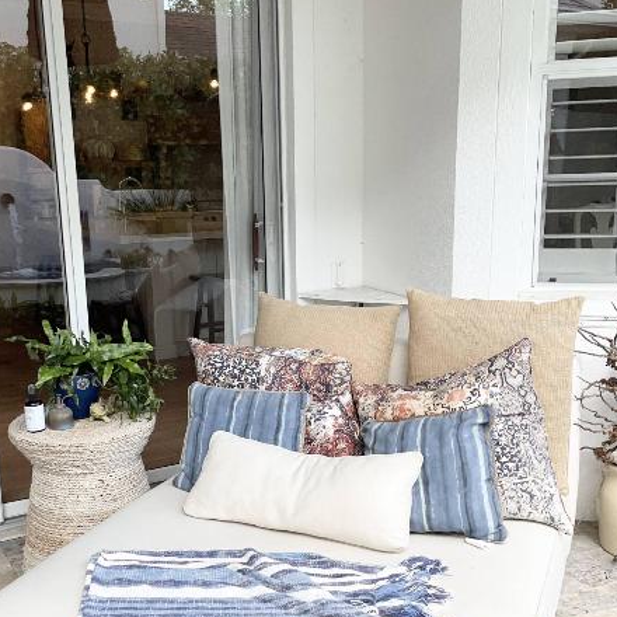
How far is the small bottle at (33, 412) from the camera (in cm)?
266.7
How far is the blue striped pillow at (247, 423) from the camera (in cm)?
257.0
